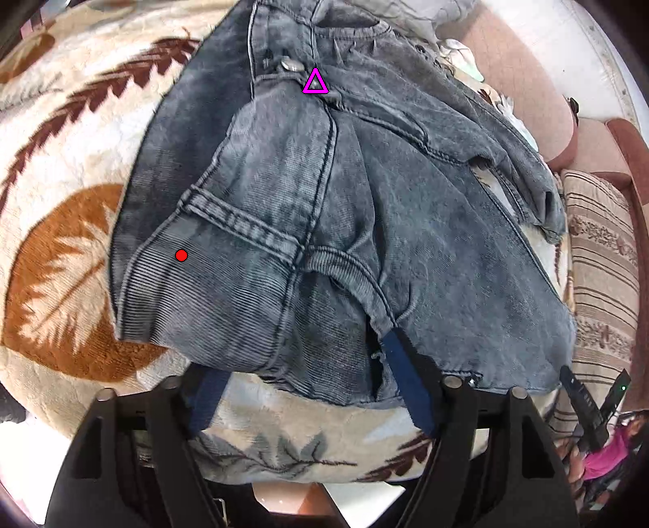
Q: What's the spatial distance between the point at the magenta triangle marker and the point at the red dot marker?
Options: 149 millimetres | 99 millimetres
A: 149 millimetres
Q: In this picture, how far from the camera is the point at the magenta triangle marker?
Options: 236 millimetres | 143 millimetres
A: 143 millimetres
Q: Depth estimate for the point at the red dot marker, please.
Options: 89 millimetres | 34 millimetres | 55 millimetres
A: 89 millimetres
